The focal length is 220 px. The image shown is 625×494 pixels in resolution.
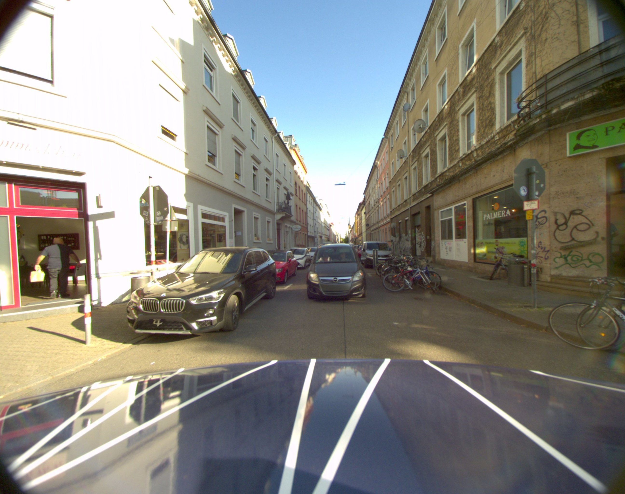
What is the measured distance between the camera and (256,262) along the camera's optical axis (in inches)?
233

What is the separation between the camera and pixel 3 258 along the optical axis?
5.01 m

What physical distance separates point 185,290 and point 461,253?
453 inches

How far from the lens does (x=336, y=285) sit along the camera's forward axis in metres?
5.78

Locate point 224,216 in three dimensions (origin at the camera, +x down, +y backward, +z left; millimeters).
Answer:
(-1773, -11613, 4712)

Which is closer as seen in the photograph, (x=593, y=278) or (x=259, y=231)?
(x=593, y=278)

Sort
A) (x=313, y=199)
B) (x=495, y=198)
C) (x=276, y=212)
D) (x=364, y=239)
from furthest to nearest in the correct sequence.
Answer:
1. (x=364, y=239)
2. (x=313, y=199)
3. (x=276, y=212)
4. (x=495, y=198)

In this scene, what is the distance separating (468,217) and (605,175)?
15.3 ft

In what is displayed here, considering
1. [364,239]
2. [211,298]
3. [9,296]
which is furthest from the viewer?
[364,239]

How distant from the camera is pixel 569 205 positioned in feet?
18.5

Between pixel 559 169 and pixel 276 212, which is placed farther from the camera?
pixel 276 212

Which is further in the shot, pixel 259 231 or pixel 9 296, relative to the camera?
pixel 259 231

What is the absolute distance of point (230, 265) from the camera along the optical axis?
668 cm

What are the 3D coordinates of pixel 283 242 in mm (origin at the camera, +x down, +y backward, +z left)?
(-734, -22780, 3097)

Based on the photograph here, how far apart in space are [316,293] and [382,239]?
96.8ft

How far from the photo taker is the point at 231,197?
12.3 m

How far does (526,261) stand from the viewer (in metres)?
6.56

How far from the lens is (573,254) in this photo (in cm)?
556

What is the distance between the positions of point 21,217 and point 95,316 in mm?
2810

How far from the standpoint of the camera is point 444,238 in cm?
1243

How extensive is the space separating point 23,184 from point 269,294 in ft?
20.8

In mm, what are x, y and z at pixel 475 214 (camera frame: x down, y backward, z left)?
(-1493, -9437, -6943)

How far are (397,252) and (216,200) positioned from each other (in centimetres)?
1884
